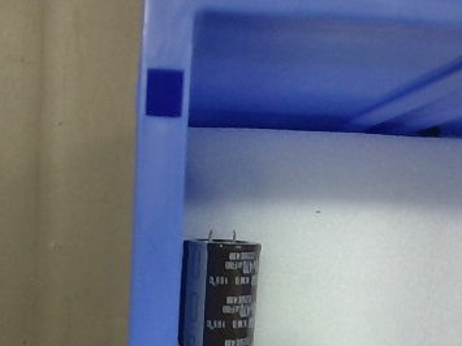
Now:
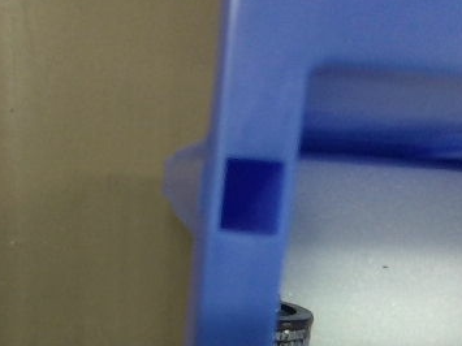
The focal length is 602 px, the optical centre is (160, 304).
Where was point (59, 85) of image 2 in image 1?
[104, 102]
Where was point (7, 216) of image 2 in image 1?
[49, 220]
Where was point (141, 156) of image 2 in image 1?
hidden
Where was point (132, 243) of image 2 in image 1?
hidden
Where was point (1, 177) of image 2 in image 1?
[46, 184]
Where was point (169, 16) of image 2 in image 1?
hidden
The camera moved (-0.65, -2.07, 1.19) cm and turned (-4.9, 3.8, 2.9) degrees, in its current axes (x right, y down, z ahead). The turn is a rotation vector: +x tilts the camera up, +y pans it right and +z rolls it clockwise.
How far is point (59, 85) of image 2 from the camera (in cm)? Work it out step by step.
In image 1: (104, 102)
Lens distortion: small
Without the rotation = (104, 102) rotated by (4.9, -3.8, -2.9) degrees = (49, 45)
Parallax in y = 45 - 85 = -40 px
Pixels from centre = 45 - 304 = -259 px
Depth = (focal length · move down - pixels from centre · move ahead) / parallax = (602 · (-2.07) - (-259) · 1.19) / (-40) = (-1246.14 - (-308.21)) / (-40) = -937.93 / (-40) = 23.4 cm
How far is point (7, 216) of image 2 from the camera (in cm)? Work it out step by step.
In image 1: (49, 220)
Lens distortion: small
Without the rotation = (49, 220) rotated by (4.9, -3.8, -2.9) degrees = (-1, 172)
Parallax in y = 172 - 216 = -44 px
Pixels from centre = 172 - 304 = -132 px
Depth = (focal length · move down - pixels from centre · move ahead) / parallax = (602 · (-2.07) - (-132) · 1.19) / (-44) = (-1246.14 - (-157.08)) / (-44) = -1089.06 / (-44) = 24.8 cm
